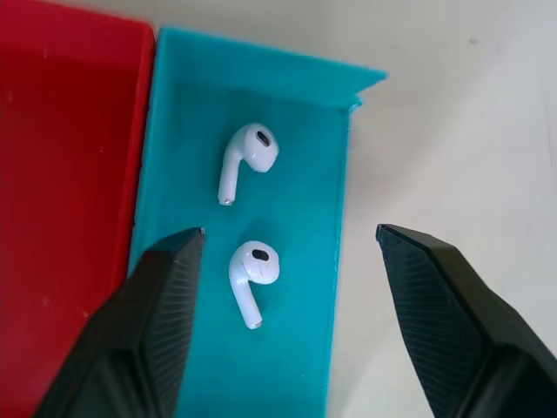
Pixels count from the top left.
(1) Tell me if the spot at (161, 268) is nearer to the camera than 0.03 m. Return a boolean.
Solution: False
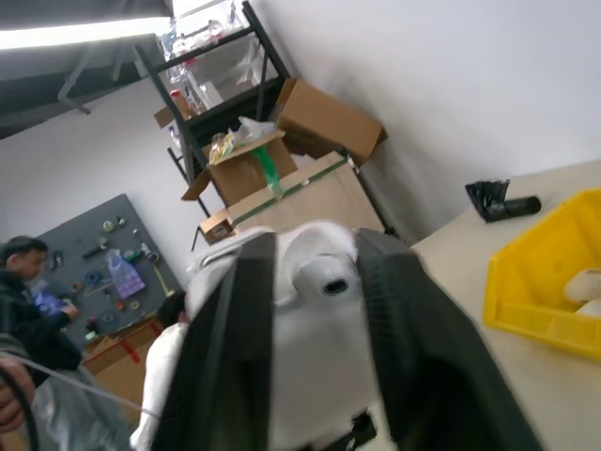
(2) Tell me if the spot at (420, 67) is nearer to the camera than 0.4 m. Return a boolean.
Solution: False
